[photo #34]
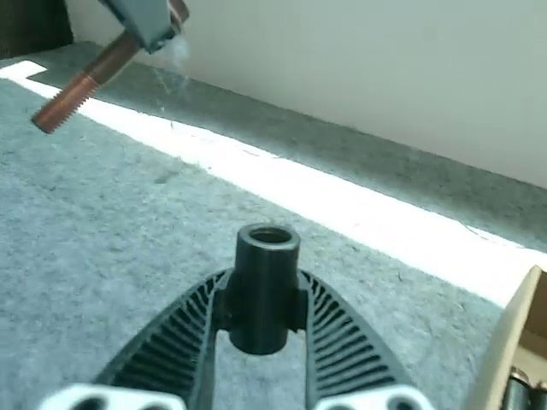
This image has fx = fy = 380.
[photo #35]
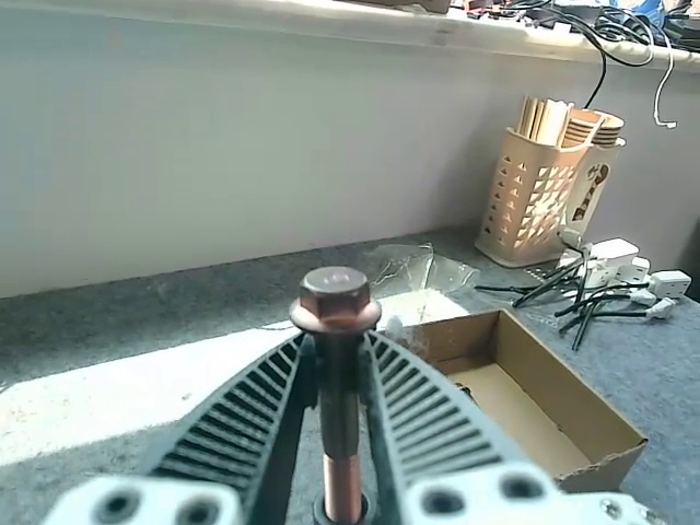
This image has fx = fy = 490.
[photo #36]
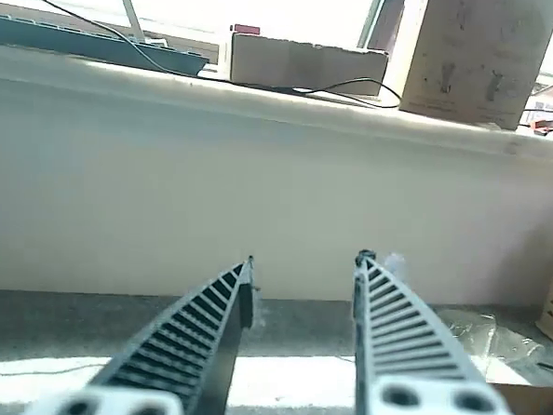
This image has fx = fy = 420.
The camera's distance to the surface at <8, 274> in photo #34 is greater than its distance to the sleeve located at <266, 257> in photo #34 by 16 centimetres.
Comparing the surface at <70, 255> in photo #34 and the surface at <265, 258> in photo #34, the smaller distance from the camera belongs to the surface at <265, 258> in photo #34.
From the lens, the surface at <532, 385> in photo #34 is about 23 centimetres away.
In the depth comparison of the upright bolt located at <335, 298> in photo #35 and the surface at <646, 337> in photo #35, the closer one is the upright bolt located at <335, 298> in photo #35.
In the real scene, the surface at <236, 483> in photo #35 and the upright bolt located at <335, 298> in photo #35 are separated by 4 centimetres, point to point.
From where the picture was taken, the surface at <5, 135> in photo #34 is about 42 centimetres away.
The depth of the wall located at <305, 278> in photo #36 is 58 centimetres.
